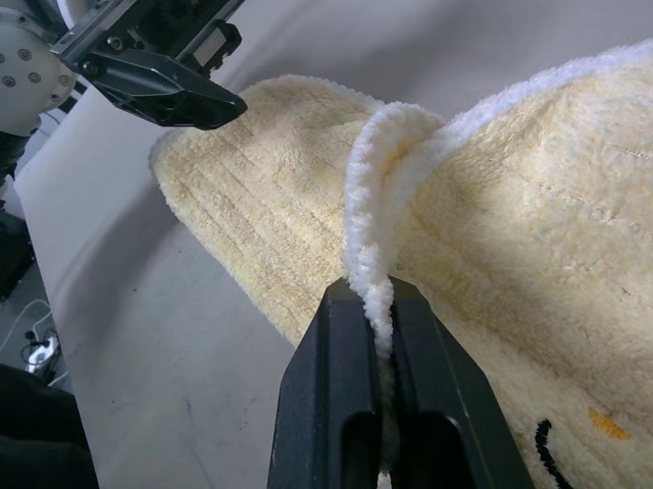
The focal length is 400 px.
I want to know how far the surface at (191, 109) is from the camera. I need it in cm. 14.2 cm.
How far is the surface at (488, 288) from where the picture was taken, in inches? 3.7 in.
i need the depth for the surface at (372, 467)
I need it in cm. 6.1 cm.
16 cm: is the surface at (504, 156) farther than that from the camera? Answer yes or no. No.
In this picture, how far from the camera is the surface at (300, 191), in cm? 15.8 cm.
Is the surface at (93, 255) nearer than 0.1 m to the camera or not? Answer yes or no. No.
